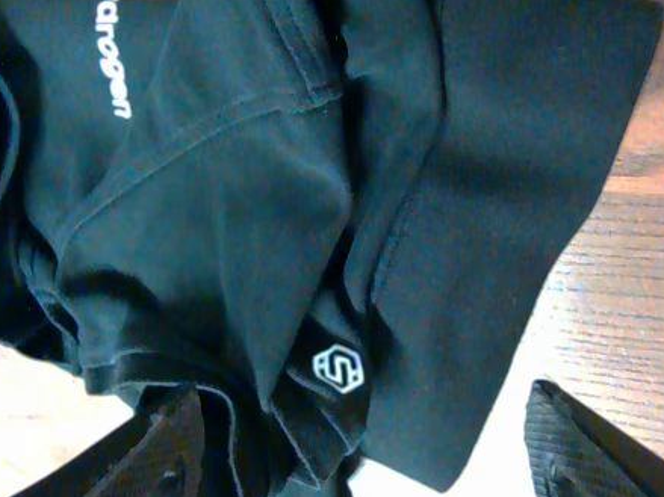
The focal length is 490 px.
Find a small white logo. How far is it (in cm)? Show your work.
Pixel: (339, 370)
Endpoints: (328, 350), (351, 390)
Size in pixels = √((351 − 328)² + (390 − 350)²) = 46 px
Physical size ≈ 1.7 cm
Distance = focal length × physical size / size in pixels = 490 × 1.7 / 46 = 18.1 cm
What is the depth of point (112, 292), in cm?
21.4
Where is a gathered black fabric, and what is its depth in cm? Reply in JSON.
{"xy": [241, 189], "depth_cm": 18.5}
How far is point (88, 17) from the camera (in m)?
0.193
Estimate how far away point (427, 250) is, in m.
0.173
